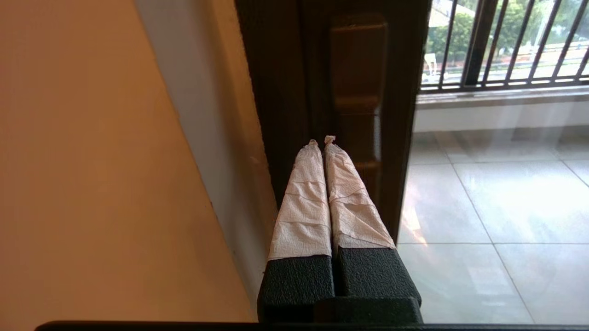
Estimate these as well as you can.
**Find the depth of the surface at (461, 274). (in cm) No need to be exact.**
approximately 124 centimetres

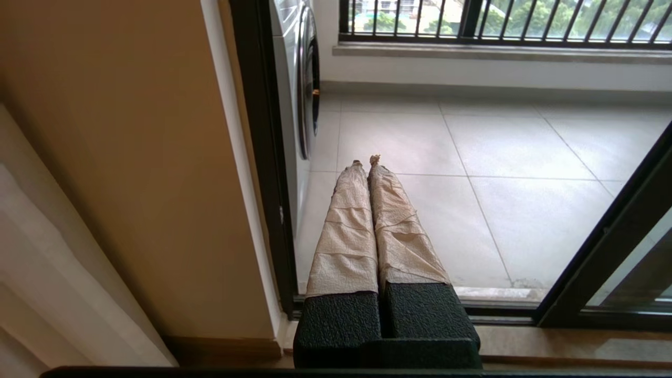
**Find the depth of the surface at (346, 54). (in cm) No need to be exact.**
approximately 199 centimetres

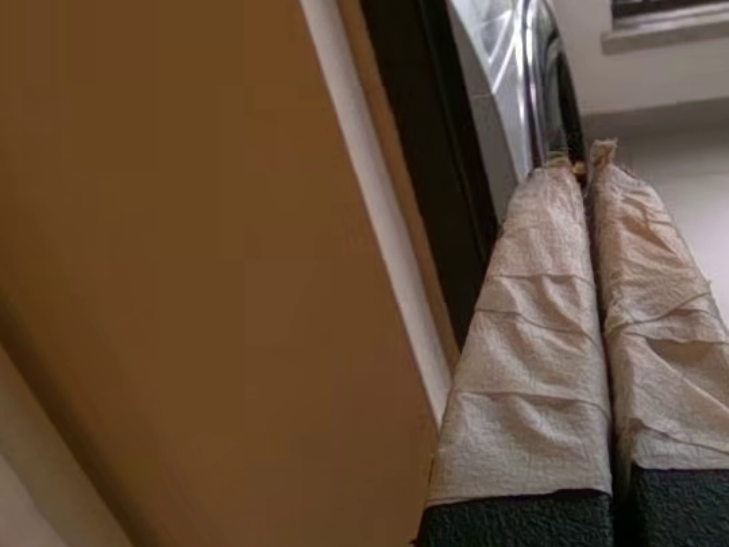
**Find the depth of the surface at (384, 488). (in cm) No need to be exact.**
approximately 71 centimetres

